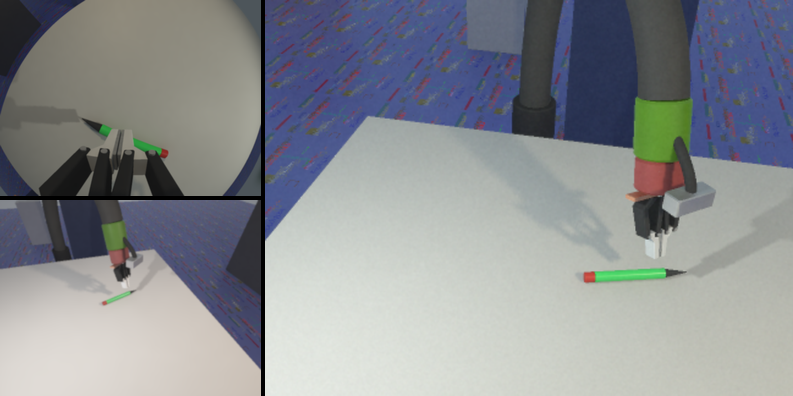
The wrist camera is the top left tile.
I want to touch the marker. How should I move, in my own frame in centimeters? 1.7 to the right, 3.6 down, 3.9 forward
